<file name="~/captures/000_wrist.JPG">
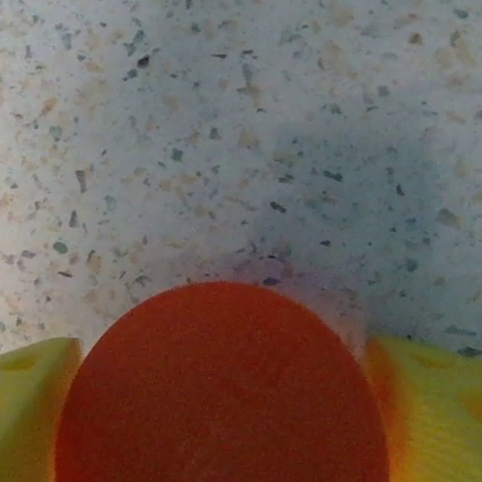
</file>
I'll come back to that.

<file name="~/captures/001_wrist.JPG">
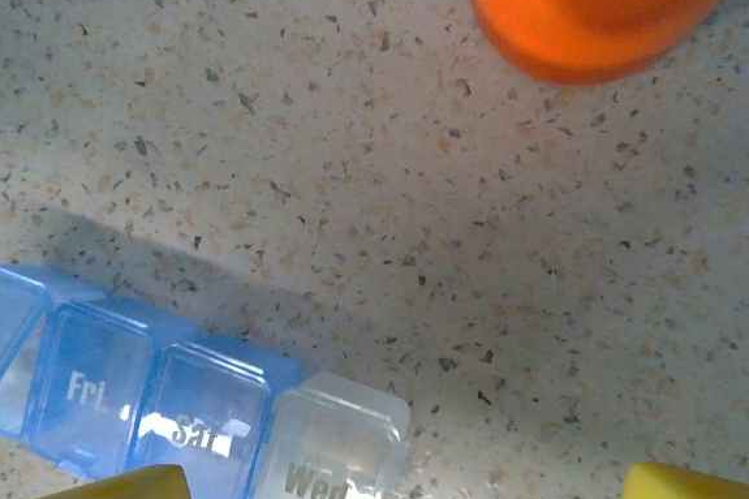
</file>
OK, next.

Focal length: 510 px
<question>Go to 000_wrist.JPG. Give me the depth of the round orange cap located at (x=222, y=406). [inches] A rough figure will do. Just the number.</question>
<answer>3</answer>
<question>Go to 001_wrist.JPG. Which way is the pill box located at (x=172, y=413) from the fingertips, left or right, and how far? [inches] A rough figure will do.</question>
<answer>2 left</answer>
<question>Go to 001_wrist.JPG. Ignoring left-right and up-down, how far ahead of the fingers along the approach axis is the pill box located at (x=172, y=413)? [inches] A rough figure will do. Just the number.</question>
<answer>1</answer>
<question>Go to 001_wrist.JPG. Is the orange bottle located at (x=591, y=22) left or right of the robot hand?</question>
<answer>right</answer>
